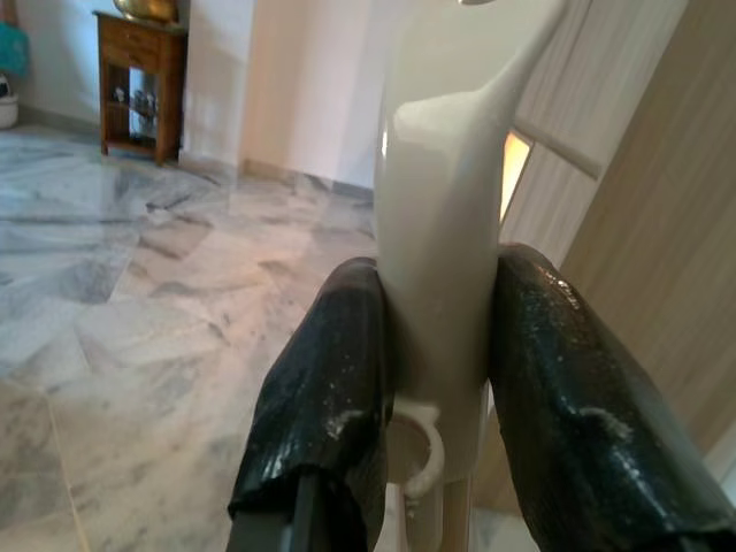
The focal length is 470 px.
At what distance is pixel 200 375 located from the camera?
1220 millimetres

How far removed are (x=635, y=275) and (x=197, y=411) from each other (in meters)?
0.984

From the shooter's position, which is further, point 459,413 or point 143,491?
point 143,491

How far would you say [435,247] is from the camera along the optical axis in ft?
0.229

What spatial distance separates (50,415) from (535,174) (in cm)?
119.4

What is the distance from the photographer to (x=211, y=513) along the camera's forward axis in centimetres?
89.9

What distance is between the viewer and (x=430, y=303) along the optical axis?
2.91 inches

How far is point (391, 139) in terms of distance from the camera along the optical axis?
0.070m

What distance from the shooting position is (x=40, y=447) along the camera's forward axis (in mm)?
943

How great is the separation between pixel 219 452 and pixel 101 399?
0.315 m

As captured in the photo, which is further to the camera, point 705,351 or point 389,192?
point 705,351

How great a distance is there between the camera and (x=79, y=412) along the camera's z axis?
1.038m

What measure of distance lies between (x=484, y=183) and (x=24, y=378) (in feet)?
4.381

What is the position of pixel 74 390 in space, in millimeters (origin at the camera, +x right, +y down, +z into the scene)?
(-690, 287, 1091)

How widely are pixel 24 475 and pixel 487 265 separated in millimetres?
1126

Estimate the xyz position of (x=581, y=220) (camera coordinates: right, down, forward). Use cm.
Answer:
(36.0, -8.1, 78.7)

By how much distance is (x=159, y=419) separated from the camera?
107.1cm

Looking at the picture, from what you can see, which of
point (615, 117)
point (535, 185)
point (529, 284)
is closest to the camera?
point (529, 284)

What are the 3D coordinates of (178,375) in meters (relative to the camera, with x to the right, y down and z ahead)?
(-0.490, 0.277, 1.204)

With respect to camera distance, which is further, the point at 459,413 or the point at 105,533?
the point at 105,533

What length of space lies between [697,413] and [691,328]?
18.9 centimetres

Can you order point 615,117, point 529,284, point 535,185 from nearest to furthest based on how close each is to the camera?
1. point 529,284
2. point 615,117
3. point 535,185

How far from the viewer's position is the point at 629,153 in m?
0.721
